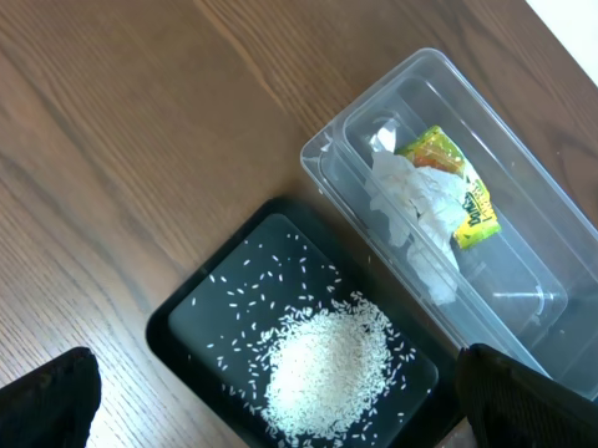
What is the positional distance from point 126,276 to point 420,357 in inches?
12.09

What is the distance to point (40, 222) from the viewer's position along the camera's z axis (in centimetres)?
36.5

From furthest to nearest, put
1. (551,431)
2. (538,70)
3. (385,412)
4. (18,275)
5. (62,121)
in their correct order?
(538,70)
(385,412)
(62,121)
(18,275)
(551,431)

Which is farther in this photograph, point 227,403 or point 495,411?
point 227,403

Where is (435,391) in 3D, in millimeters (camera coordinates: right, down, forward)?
(141, 174, 425)

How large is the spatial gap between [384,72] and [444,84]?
0.342 feet

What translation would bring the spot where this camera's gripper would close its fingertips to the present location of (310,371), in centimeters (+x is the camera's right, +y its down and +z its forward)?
(1.8, 11.1, 30.4)

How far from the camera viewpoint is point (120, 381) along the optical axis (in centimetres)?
36.1

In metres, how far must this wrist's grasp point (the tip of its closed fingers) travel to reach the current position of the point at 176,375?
0.316

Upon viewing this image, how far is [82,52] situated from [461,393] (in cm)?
44.6

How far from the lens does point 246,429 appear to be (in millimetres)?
377

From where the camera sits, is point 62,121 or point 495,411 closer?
point 495,411

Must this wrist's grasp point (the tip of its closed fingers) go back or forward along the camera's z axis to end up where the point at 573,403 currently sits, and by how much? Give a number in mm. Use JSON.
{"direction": "back", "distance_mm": 28}

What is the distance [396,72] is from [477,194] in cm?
15.4

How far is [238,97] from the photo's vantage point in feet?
1.388

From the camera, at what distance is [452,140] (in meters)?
0.430

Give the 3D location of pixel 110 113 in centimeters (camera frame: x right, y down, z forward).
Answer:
(-18.8, -11.0, 39.2)

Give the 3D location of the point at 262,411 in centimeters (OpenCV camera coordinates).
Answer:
(-3.5, 17.9, 38.4)

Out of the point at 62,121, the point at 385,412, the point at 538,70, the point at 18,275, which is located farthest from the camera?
the point at 538,70

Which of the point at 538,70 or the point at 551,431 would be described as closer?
the point at 551,431

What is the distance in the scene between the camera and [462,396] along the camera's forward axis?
98mm

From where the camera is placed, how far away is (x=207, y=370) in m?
0.378

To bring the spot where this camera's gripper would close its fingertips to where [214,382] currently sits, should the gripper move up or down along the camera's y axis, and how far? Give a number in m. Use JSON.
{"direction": "down", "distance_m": 0.117}

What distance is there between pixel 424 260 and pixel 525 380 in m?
0.349

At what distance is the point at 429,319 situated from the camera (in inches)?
17.13

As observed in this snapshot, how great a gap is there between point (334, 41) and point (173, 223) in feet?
0.884

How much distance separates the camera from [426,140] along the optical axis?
16.53 inches
